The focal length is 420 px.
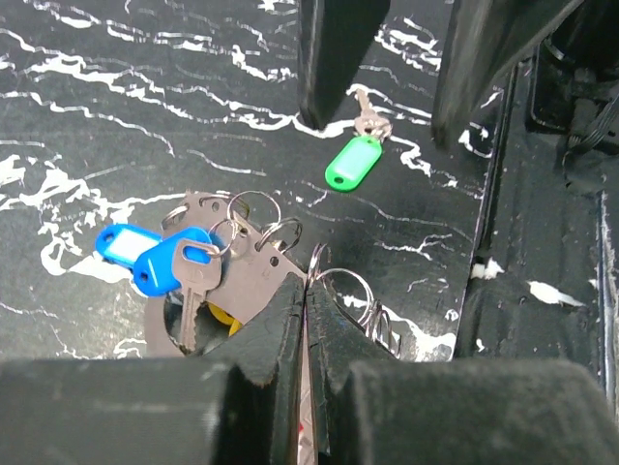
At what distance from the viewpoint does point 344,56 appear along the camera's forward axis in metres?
0.130

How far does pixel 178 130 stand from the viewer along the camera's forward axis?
0.275 meters

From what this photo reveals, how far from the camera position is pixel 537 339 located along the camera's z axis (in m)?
0.209

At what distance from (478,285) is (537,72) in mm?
201

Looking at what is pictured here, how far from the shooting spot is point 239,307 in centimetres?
16.8

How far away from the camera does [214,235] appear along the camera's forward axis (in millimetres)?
171

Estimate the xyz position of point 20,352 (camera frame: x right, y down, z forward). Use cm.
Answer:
(-13.2, 5.5, 19.0)

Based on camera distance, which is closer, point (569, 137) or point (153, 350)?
point (153, 350)

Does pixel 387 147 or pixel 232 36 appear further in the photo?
pixel 232 36

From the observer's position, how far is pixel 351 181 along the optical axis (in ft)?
0.839

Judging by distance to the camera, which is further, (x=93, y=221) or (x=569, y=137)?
(x=569, y=137)

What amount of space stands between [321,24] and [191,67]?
22.8 cm

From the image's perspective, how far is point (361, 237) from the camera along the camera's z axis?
0.772ft

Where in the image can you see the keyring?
(243, 276)

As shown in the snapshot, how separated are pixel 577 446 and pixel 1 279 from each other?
25.1cm

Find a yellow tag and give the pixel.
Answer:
(219,316)

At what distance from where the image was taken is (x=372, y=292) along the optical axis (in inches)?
8.52

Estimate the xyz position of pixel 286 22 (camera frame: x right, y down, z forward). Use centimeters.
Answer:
(-1.9, -17.8, 35.5)

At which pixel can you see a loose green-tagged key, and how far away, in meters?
(354,161), 0.264 meters

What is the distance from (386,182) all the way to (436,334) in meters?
0.099
